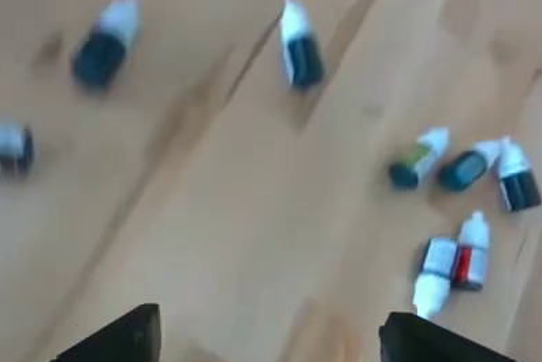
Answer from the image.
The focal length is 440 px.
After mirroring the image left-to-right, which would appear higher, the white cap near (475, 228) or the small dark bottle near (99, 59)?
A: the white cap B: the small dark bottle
B
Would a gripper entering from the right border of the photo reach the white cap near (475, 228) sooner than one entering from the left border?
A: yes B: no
A
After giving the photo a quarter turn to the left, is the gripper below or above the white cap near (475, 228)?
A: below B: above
A
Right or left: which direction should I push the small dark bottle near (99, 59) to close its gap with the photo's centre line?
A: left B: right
B
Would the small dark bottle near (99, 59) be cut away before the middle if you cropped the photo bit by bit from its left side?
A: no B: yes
B
